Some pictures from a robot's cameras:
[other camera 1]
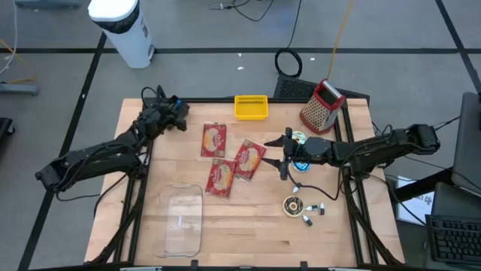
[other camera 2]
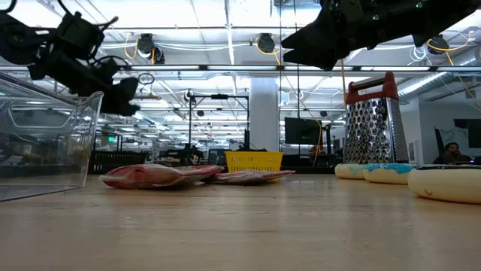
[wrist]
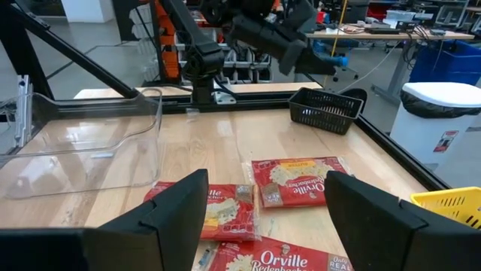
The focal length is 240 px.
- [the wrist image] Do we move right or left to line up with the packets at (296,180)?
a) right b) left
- a) right
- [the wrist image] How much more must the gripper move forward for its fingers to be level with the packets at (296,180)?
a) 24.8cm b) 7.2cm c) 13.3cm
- a) 24.8cm
